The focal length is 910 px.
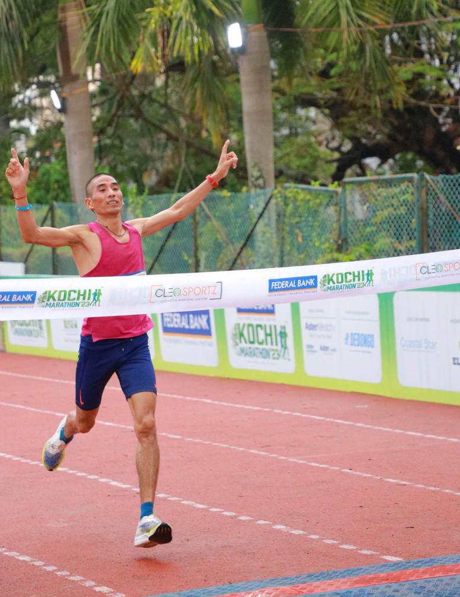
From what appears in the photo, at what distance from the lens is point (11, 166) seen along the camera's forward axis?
487 centimetres

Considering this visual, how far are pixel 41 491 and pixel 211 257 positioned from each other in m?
9.21

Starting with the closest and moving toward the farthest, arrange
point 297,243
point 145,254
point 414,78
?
point 297,243
point 145,254
point 414,78

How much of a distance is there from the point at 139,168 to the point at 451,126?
9030mm

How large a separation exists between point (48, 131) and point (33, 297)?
2285 centimetres

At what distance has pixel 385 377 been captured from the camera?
10991 millimetres

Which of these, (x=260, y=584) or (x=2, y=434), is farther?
(x=2, y=434)

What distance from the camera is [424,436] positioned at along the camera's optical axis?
28.6 feet

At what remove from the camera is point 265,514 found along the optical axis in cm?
615

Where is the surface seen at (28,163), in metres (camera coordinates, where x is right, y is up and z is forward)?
(-1.07, 0.71, 4.82)

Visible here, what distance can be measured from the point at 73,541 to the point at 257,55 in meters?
12.0

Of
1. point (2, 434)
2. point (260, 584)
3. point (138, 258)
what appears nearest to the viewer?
point (260, 584)

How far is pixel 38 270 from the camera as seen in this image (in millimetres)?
20193

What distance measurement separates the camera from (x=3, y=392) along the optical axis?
12.3 meters

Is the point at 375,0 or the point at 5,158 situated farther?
the point at 5,158

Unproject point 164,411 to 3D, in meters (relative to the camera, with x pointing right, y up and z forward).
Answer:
(-0.76, -1.31, 10.59)

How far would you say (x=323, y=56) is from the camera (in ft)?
75.5

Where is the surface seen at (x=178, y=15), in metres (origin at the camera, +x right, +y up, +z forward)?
(-0.78, 4.30, 13.84)

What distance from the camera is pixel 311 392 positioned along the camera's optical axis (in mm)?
11529

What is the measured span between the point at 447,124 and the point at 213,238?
41.2 ft

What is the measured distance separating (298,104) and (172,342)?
1385cm

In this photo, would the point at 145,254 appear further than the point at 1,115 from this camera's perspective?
No

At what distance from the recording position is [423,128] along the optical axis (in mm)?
25448
